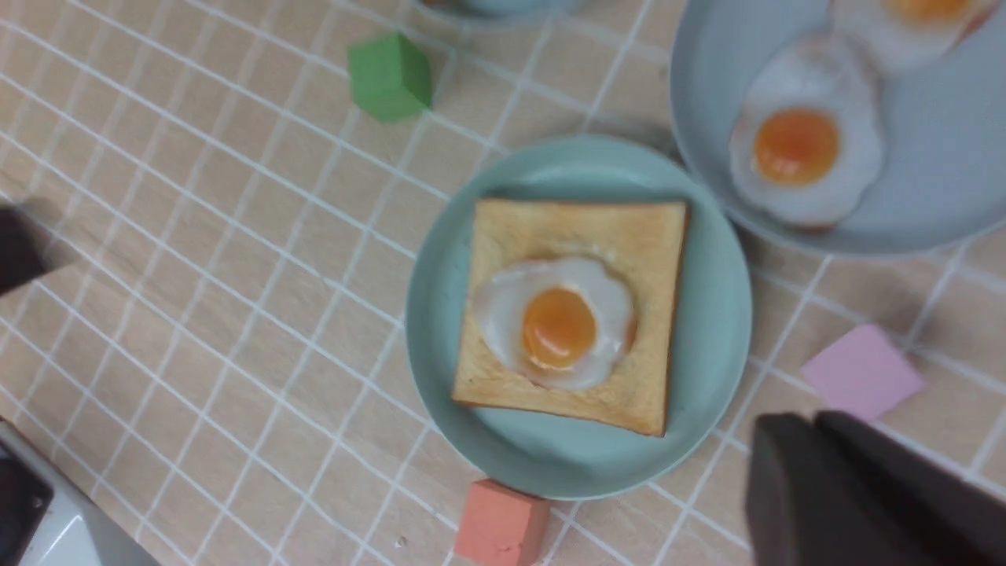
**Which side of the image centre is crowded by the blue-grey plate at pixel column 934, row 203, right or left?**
right

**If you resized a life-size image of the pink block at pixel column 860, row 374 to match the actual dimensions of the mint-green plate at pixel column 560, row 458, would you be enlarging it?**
yes

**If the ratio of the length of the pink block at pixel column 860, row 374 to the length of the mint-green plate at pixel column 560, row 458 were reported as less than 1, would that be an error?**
no

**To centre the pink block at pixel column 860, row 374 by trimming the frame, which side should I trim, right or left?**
left

